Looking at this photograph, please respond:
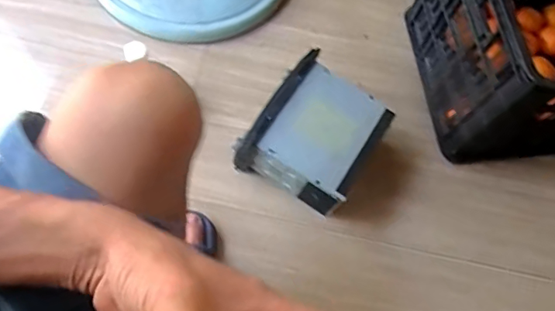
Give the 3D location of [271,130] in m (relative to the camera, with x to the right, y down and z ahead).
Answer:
(-0.009, -0.037, 0.713)

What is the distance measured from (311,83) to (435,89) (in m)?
0.256

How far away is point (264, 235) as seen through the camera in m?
0.782

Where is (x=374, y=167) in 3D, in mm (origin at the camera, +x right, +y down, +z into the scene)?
(162, 20, 809)

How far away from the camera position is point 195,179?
2.576 ft

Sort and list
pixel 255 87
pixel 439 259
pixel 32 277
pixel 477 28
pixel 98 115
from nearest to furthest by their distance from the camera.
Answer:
pixel 32 277 < pixel 98 115 < pixel 477 28 < pixel 439 259 < pixel 255 87

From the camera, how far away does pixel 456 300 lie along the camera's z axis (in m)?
0.754

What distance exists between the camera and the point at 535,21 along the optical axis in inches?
34.42

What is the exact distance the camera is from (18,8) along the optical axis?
0.874 meters

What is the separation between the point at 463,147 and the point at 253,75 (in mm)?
382

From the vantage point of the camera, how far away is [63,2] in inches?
35.34

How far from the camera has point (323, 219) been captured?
781mm

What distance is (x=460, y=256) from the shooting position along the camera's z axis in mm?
780

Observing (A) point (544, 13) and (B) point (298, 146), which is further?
(A) point (544, 13)

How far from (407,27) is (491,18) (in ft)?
0.896

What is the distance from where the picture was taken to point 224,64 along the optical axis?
873 mm

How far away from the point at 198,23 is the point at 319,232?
43.2 centimetres

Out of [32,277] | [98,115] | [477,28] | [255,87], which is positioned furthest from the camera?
[255,87]

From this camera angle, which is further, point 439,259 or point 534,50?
point 534,50

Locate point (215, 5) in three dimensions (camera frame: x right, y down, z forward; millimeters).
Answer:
(-114, -274, 876)

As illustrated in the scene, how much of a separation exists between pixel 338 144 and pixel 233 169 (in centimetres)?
18.4

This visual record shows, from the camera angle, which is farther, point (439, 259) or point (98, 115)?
point (439, 259)

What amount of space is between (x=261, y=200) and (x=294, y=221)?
0.211 ft
